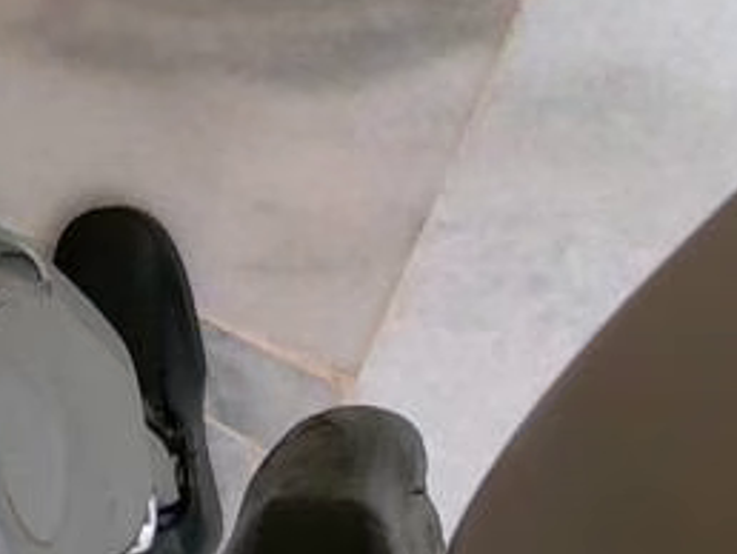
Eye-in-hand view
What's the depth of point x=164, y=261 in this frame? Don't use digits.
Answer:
sixty-two centimetres
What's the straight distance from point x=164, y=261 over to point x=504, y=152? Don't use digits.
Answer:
nineteen centimetres
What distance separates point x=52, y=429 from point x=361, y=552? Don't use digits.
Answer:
twenty-five centimetres
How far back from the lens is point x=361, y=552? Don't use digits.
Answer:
seven centimetres
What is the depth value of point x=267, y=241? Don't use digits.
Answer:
sixty-three centimetres
